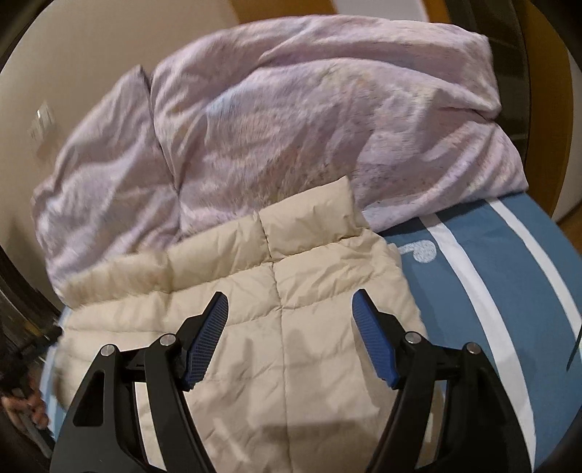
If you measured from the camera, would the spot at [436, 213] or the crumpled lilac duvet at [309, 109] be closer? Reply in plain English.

That's the crumpled lilac duvet at [309, 109].

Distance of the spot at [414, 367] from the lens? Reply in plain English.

I'd estimate 2.2 in.

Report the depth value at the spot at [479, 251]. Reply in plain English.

7.7 in.

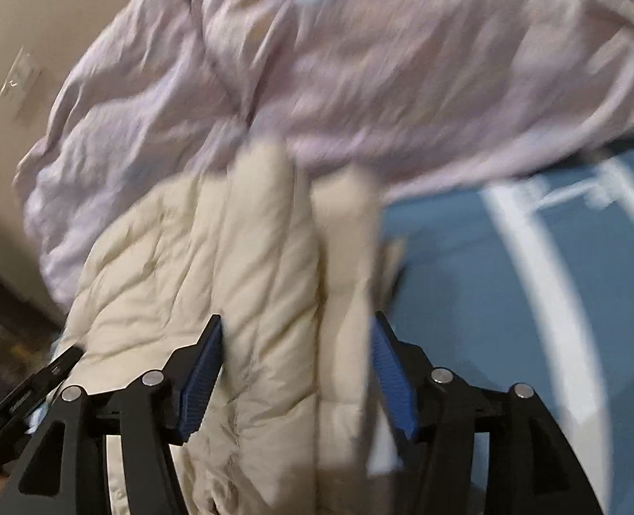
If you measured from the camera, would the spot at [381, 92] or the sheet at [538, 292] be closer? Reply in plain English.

That's the sheet at [538, 292].

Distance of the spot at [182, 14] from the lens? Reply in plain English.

I'd estimate 9.4 in.

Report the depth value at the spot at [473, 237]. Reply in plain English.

7.9 in.

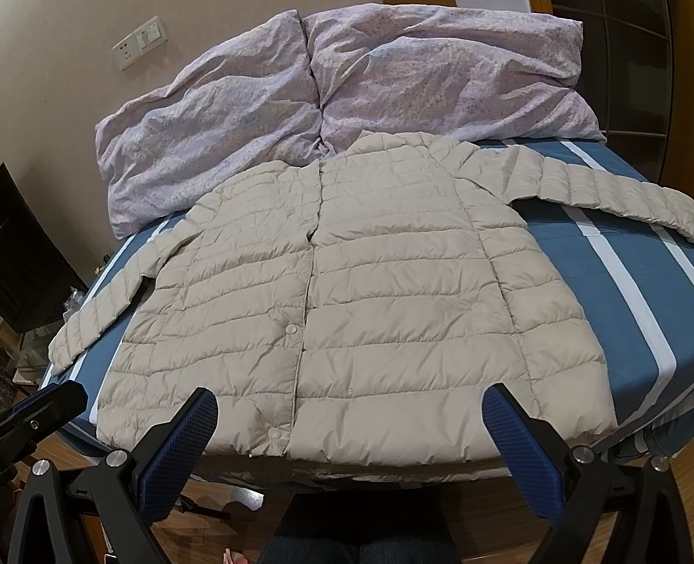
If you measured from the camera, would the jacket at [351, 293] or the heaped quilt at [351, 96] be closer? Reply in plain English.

That's the jacket.

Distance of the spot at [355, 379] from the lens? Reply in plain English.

I'd estimate 9.4 in.

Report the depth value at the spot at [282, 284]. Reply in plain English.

13.0 in.

